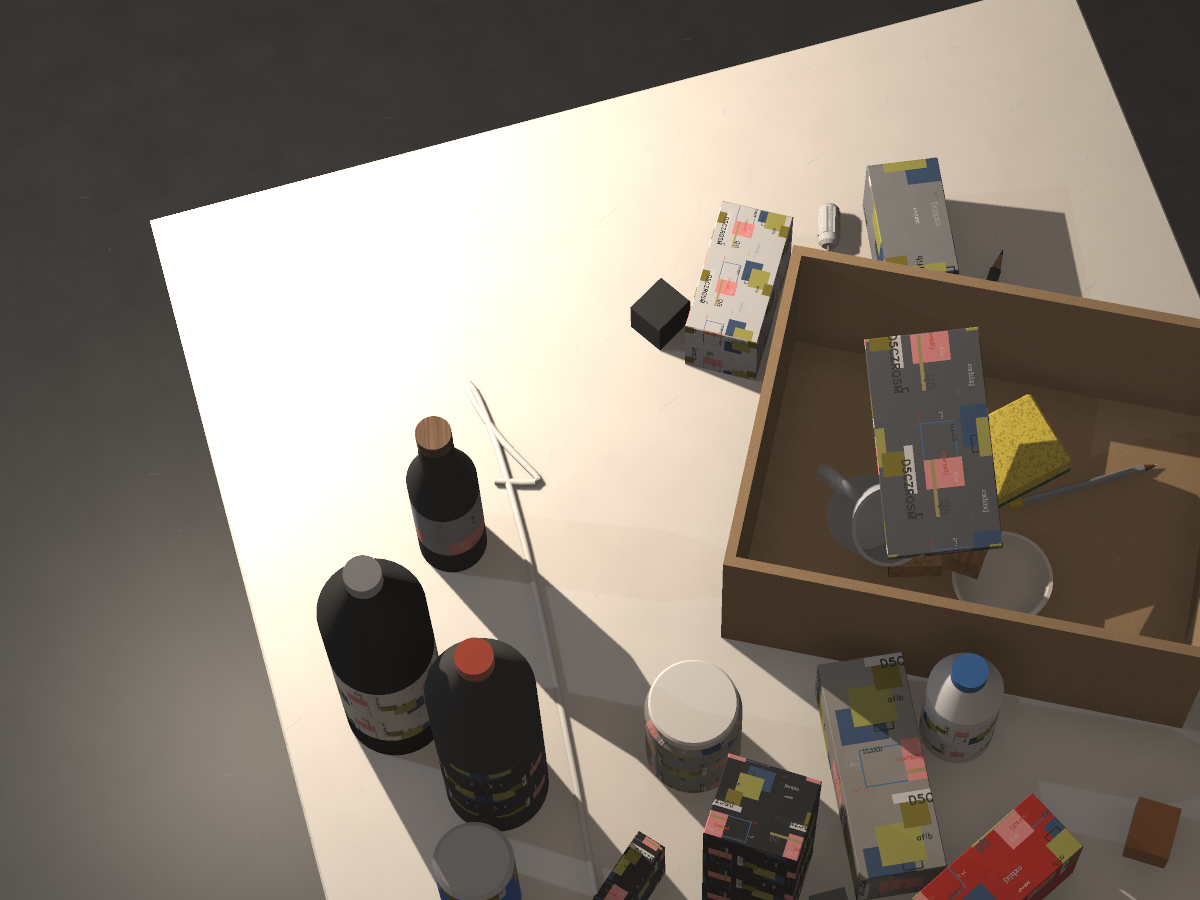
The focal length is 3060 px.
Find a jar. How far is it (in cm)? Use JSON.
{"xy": [692, 725], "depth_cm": 248.8}
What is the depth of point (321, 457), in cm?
272.9
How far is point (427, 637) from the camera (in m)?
2.441
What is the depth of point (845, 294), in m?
2.655
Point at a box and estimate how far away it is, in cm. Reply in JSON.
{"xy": [759, 833], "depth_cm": 237.1}
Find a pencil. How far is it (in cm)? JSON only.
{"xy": [1079, 485], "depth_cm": 268.8}
